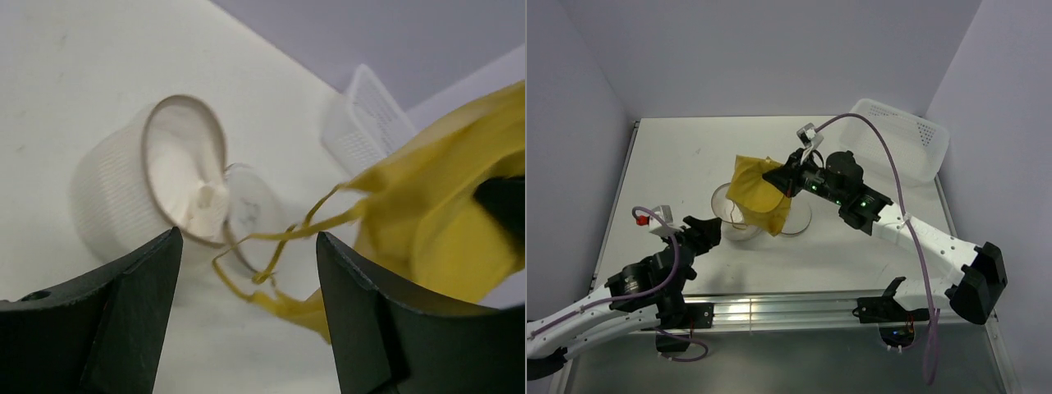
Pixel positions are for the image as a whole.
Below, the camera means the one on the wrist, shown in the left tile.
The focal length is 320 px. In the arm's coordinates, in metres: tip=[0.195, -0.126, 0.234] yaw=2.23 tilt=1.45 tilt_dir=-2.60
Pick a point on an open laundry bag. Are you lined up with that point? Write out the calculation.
Open laundry bag: at (140, 184)
Spot straight below the gripper: (91, 306)
Gap right in the picture ≈ -0.022 m, after correcting for the viewing angle (in raw pixels, the point is right of the landing spot)
Gap up in the picture ≈ 0.063 m
Picture right, in the arm's axes = (cos(yaw), sin(yaw)) = (cos(2.23), sin(2.23)) = (-0.612, 0.790)
Picture up, in the arm's axes = (-sin(yaw), cos(yaw)) = (-0.790, -0.612)
Move = gap right · picture right + gap up · picture up = -0.022 · (-0.612, 0.790) + 0.063 · (-0.790, -0.612) = (-0.036, -0.056) m
Goal = tip + move = (0.195, -0.126) + (-0.036, -0.056) = (0.159, -0.182) m
Distance to move = √((-0.036)² + (-0.056)²) = 0.067 m
Lined up (within 0.02 m)? 0.067 ≥ 0.02, so no
